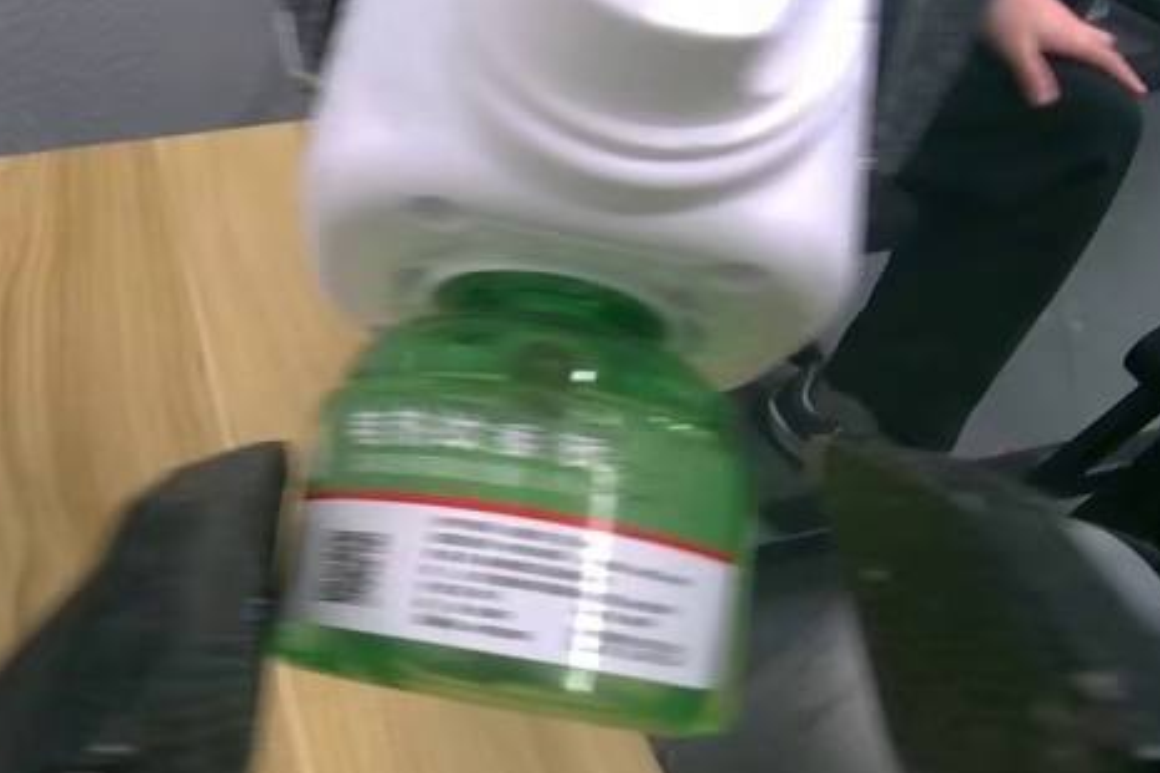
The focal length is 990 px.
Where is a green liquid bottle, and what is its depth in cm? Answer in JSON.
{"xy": [520, 529], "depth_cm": 7.4}
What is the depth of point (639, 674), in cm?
7.4
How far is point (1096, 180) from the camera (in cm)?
86.3
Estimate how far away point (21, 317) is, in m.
0.39
